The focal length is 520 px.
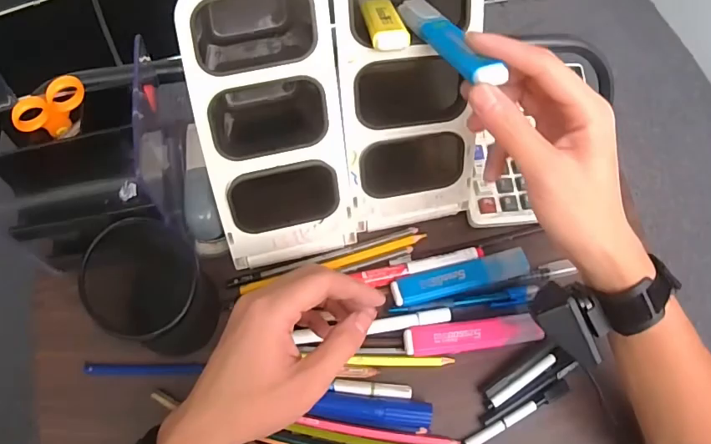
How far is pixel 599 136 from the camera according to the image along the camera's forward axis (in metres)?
0.278

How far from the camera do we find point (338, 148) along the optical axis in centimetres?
38.7

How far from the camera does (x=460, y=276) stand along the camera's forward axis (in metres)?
0.425

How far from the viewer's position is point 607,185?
0.284 metres

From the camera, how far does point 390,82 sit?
386 mm

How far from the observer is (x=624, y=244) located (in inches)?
11.42

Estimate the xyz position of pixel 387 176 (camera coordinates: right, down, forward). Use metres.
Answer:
(0.026, -0.037, 0.419)

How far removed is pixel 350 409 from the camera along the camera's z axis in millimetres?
383

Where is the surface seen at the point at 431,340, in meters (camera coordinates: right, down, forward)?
(0.059, 0.096, 0.404)

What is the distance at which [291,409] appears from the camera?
12.49 inches

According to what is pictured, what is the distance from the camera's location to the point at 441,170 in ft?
1.380

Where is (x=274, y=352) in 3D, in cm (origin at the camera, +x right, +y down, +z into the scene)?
(-5.0, 8.2, 31.1)
